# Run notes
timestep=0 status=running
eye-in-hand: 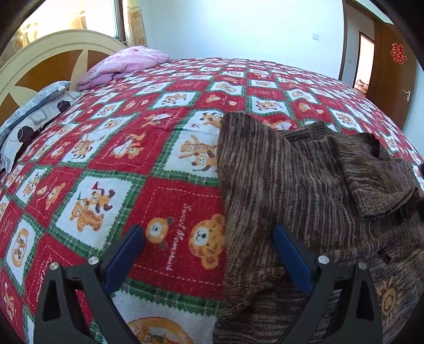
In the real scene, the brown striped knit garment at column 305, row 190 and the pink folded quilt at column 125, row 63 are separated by 1.03 m, point to point.
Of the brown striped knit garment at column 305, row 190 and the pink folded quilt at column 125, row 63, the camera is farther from the pink folded quilt.
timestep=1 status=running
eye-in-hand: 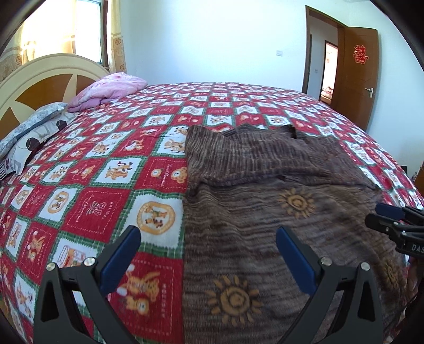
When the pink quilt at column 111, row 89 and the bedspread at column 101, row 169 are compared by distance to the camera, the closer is the bedspread.
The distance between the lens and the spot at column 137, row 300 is 0.11 m.
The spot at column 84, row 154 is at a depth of 0.32 m.
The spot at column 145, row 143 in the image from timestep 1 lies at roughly 0.34 m from the camera.
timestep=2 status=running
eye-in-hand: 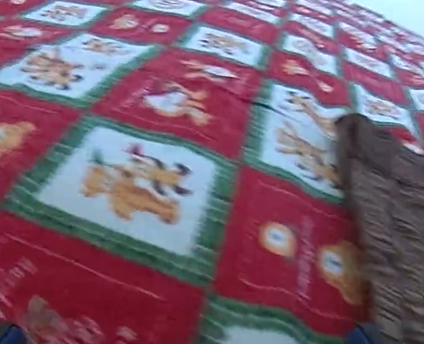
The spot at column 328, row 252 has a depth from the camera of 0.19 m.
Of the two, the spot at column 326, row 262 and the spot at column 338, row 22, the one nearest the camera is the spot at column 326, row 262.
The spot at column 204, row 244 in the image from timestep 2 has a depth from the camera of 0.16 m.
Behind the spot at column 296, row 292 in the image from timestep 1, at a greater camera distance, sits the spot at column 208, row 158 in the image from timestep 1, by 0.16 m.
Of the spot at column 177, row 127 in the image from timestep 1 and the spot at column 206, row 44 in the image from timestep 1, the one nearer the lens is the spot at column 177, row 127 in the image from timestep 1.
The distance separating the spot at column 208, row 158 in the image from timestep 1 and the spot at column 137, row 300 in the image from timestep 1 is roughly 0.23 m.
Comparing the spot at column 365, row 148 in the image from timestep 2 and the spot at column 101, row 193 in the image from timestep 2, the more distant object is the spot at column 365, row 148 in the image from timestep 2.
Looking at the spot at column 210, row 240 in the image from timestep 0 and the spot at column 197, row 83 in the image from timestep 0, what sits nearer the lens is the spot at column 210, row 240 in the image from timestep 0.
